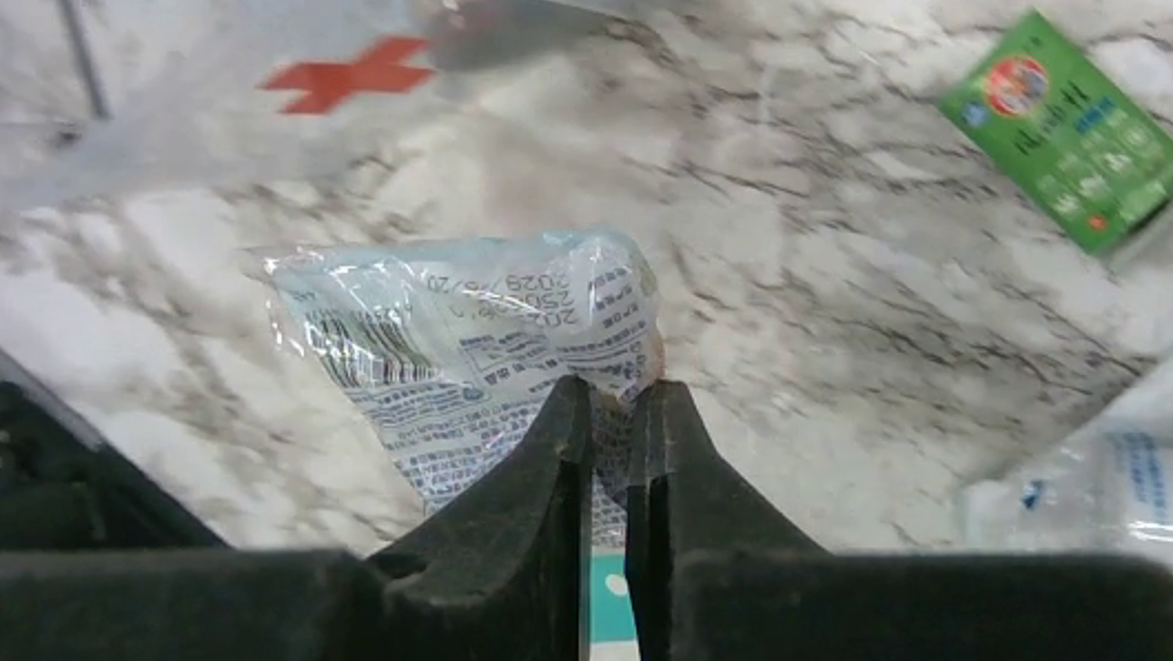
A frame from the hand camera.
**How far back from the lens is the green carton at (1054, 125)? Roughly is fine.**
217 mm, roughly.

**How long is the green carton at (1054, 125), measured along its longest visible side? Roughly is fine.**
Maybe 60 mm.

